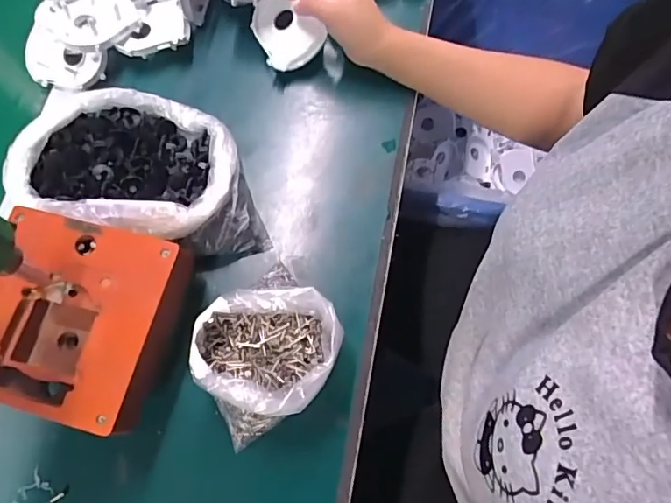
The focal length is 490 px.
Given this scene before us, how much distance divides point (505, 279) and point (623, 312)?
9.2 centimetres

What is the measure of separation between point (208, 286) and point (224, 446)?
0.460 ft

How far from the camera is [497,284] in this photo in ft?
1.208

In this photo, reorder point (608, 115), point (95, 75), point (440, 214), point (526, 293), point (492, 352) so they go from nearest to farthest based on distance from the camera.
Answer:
point (608, 115) < point (526, 293) < point (492, 352) < point (95, 75) < point (440, 214)

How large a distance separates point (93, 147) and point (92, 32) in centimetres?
12.3

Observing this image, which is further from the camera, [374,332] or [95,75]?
[95,75]

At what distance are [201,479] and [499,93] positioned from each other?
0.436 m

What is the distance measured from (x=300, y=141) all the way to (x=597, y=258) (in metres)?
0.303

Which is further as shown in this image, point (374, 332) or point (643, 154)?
point (374, 332)

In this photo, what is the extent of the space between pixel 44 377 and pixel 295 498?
21.9 centimetres

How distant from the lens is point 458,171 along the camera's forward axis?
2.776 feet

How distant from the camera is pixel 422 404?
2.222 ft

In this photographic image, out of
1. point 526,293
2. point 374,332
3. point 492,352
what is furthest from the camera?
point 374,332

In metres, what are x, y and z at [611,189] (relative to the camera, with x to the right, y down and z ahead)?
(0.160, -0.036, 0.290)

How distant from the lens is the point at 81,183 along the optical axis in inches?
18.10

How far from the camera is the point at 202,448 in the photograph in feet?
1.362

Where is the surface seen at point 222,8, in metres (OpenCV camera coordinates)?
(-0.125, -0.268, 0.540)

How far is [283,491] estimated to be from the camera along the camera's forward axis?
40.3cm

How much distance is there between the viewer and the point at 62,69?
51.2 cm

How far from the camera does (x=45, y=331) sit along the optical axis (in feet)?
1.341

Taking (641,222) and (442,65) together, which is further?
(442,65)

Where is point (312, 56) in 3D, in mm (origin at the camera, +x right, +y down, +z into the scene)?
(-24, -200, 505)

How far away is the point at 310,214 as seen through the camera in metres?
0.475
